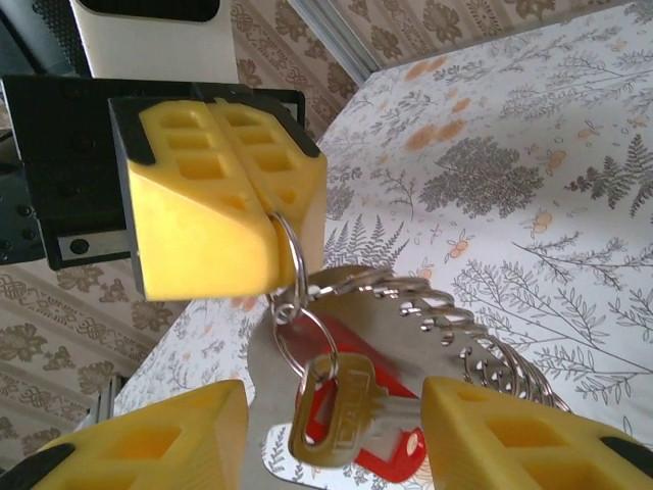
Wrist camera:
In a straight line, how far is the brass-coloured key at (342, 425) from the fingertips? Approx. 0.7 centimeters.
